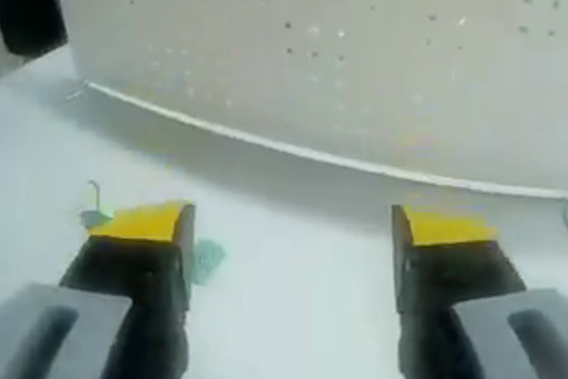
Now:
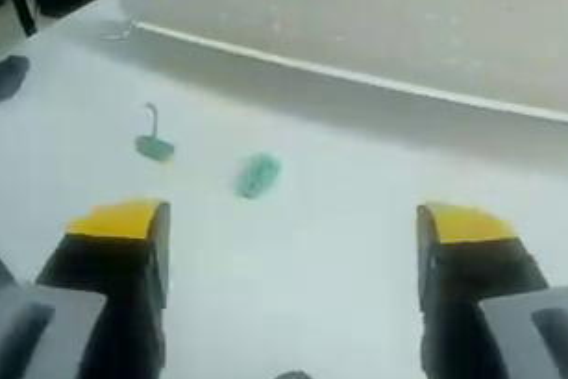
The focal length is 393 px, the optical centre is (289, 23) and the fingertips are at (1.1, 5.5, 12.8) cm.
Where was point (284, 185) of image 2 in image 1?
[231, 271]
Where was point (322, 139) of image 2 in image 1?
[273, 221]
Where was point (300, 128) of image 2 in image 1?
[250, 209]
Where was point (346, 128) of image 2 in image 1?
[299, 209]
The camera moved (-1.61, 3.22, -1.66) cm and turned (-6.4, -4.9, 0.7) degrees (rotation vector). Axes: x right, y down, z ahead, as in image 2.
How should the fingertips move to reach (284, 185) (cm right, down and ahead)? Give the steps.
In image 1: (231, 271)
Lens distortion: too large to triangulate
Estimated depth: about 31.2 cm
Right of the camera: about -0.4 cm
Down from the camera: about 13.8 cm
Offset = (right, down, depth) - fingertips = (-0.4, 13.8, 31.2) - (1.1, 5.5, 12.8) = (-1.5, 8.3, 18.4) cm
Would the fingertips close on that exact spot? no
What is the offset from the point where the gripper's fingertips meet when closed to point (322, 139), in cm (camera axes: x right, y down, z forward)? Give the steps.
In image 1: (273, 221)
Lens distortion: too large to triangulate
Estimated depth: about 36.0 cm
Right of the camera: about 3.2 cm
Down from the camera: about 11.1 cm
Offset = (right, down, depth) - fingertips = (3.2, 11.1, 36.0) - (1.1, 5.5, 12.8) = (2.1, 5.6, 23.2) cm
Would the fingertips close on that exact spot? no
